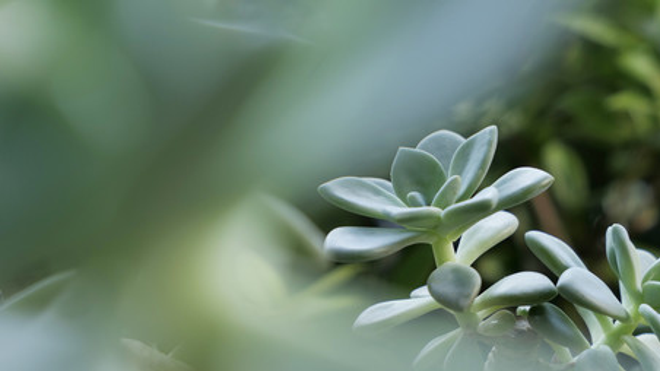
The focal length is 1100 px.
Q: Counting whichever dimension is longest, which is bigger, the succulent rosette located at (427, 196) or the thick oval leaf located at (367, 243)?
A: the succulent rosette
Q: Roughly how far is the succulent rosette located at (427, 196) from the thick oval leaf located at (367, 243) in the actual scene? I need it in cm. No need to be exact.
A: 4 cm
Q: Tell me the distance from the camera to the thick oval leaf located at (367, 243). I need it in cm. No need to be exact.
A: 33 cm
